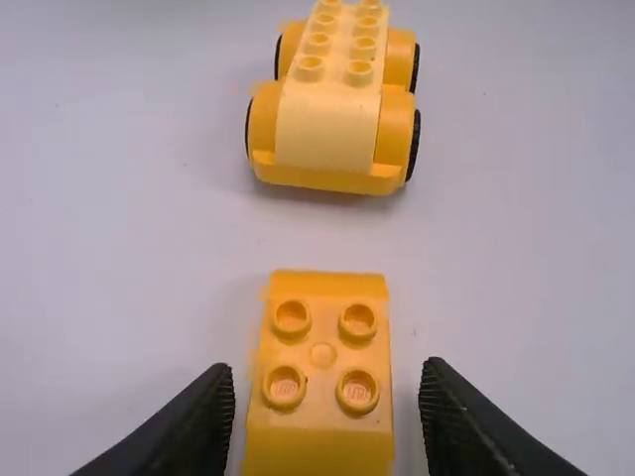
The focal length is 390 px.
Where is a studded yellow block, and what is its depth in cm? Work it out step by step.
Location: (320, 404)
Edges: (253, 373), (390, 373)
Apparent span = 390 - 253 = 137 px
Physical span: about 3.0 cm
Depth = focal length * physical span / apparent span = 390 * 3.0 / 137 = 8.5 cm
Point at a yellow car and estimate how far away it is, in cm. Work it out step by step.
Location: (335, 123)
Edges: (263, 85), (413, 102)
Apparent span = sqrt((413 - 263)^2 + (102 - 85)^2) = 151 px
Physical span: about 5.1 cm
Depth = focal length * physical span / apparent span = 390 * 5.1 / 151 = 13.2 cm
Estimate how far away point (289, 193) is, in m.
0.150
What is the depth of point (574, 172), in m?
0.162
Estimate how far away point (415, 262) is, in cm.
13.3
